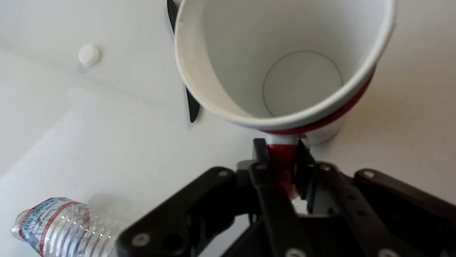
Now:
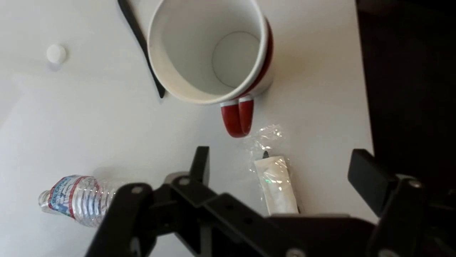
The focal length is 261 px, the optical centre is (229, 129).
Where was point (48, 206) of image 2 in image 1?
[18, 232]
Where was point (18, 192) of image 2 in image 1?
[4, 204]
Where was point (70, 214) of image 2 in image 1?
[39, 251]
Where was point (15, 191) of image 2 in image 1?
[2, 201]
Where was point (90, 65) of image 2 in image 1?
[120, 72]
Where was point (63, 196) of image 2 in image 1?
[39, 223]
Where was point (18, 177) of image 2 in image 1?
[10, 186]
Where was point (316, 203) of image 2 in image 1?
out of view
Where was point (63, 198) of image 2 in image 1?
[38, 226]
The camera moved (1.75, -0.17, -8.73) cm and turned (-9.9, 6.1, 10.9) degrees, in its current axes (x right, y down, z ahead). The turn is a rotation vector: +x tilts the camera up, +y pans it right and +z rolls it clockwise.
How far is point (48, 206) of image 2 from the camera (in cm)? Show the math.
Same point in image 1: (18, 232)
Lens distortion: small
Corrected for the turn = (18, 232) rotated by (9.9, -6.1, -10.9) degrees = (5, 230)
Disparity in x = 5 - 48 = -43 px
Pixels from centre = 5 - 229 = -224 px
Depth = (focal length * move right - pixels from centre * move ahead) / disparity = (261 * 1.75 - (-224) * (-8.73)) / (-43) = (456.75 - 1955.52) / (-43) = -1498.77 / (-43) = 34.9 cm
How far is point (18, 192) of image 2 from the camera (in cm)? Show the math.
Same point in image 1: (4, 204)
Lens distortion: small
Corrected for the turn = (4, 204) rotated by (9.9, -6.1, -10.9) degrees = (-20, 207)
Disparity in x = -20 - 18 = -38 px
Pixels from centre = -20 - 229 = -249 px
Depth = (focal length * move right - pixels from centre * move ahead) / disparity = (261 * 1.75 - (-249) * (-8.73)) / (-38) = (456.75 - 2173.77) / (-38) = -1717.02 / (-38) = 45.2 cm
